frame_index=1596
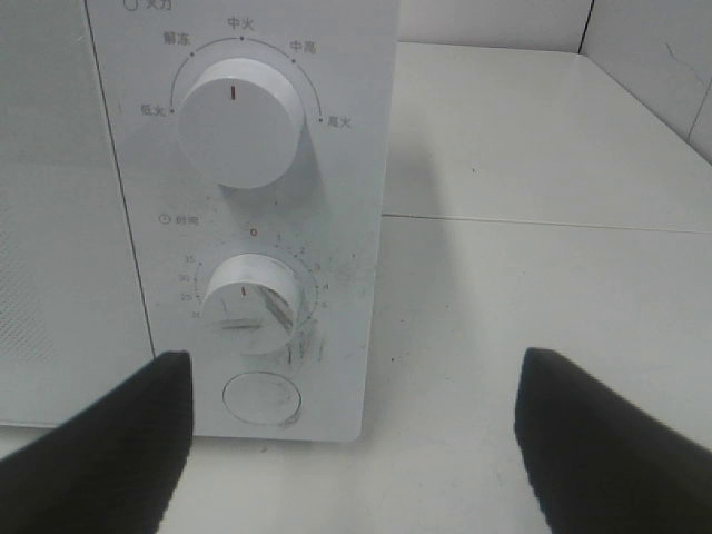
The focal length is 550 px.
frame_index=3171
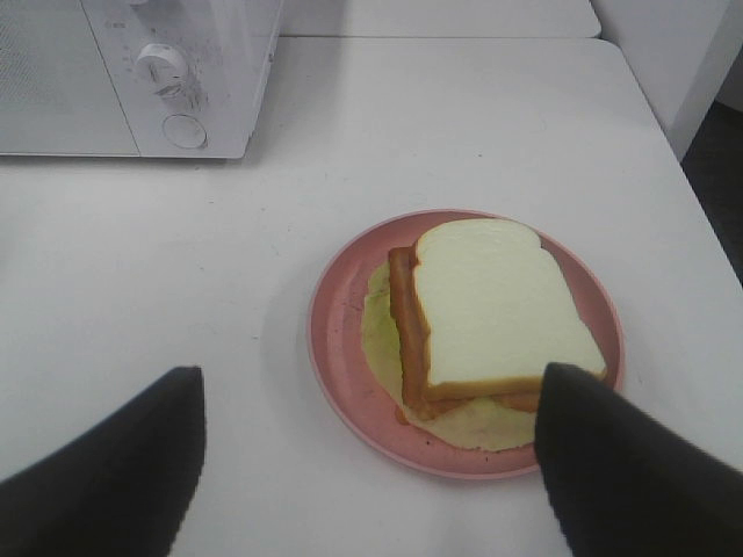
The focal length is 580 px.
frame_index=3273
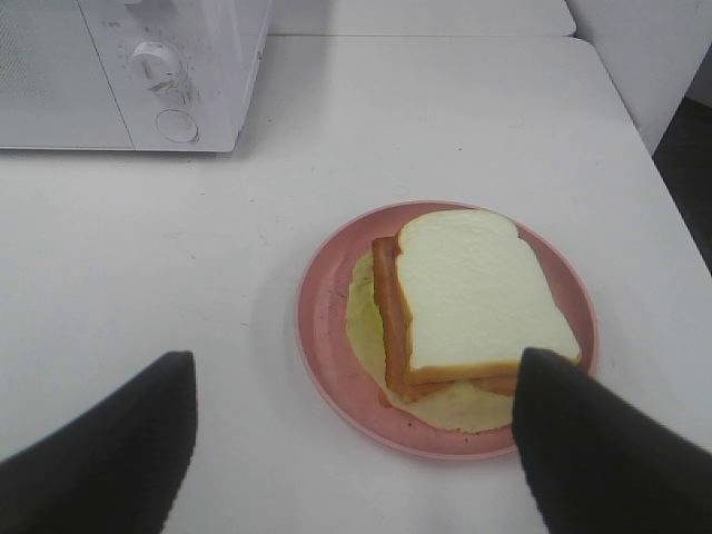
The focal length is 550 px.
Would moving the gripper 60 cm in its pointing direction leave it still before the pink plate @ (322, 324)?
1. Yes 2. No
2.
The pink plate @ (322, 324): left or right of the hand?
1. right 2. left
2.
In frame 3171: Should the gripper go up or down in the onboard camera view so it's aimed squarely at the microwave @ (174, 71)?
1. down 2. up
2.
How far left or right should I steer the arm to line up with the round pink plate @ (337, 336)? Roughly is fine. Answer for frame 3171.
Left 2 cm.
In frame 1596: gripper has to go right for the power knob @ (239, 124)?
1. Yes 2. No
2.
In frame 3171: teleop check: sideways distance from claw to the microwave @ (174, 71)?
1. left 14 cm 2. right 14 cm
1.
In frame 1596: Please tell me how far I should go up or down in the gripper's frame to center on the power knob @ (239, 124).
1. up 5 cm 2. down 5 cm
1.
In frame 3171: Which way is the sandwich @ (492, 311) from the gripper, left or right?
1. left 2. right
2.
